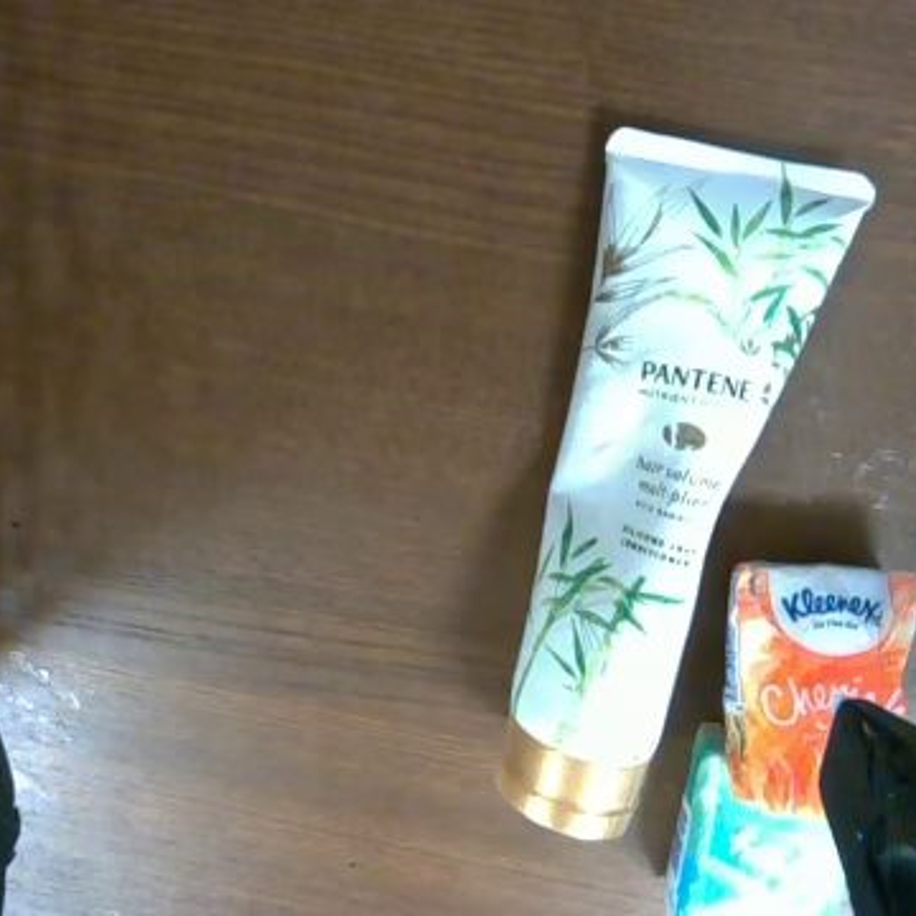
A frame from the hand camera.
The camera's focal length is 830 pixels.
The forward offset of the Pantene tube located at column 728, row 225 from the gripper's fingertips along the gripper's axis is 169 mm.
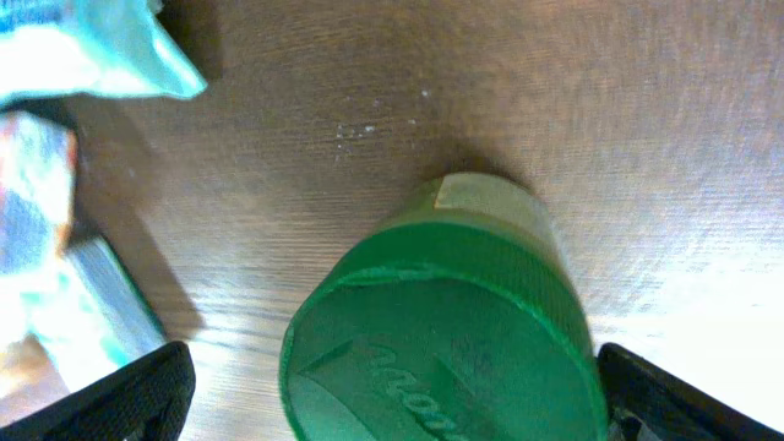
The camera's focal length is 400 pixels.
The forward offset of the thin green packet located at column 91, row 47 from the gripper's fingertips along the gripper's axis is 76 mm.
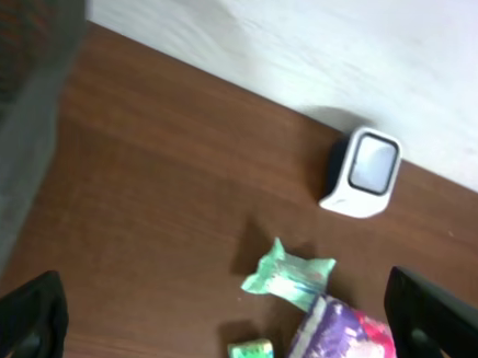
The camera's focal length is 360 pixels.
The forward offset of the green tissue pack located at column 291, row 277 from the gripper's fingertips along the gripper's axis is 287 mm.
